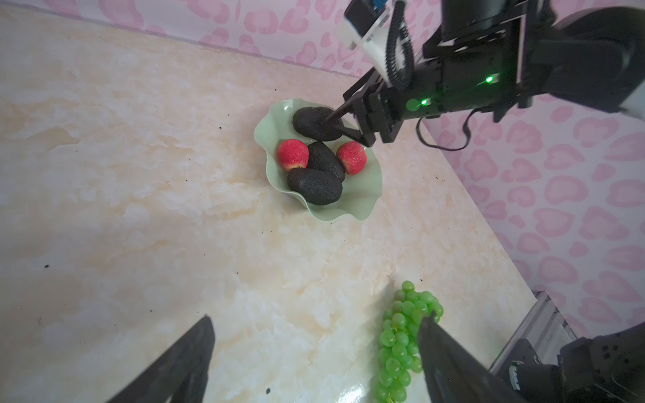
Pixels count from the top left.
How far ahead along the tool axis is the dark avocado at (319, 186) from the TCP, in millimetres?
263 millimetres

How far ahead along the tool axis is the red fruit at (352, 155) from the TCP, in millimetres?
319 millimetres

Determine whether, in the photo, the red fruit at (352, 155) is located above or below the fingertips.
above

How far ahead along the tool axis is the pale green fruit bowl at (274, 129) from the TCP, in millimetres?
306 millimetres

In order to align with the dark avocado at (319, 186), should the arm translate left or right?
right

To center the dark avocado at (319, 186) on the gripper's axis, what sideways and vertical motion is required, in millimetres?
11 millimetres to the right, 53 millimetres down

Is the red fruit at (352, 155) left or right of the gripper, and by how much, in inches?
2.8 inches to the right

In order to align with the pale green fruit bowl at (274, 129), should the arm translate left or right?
left

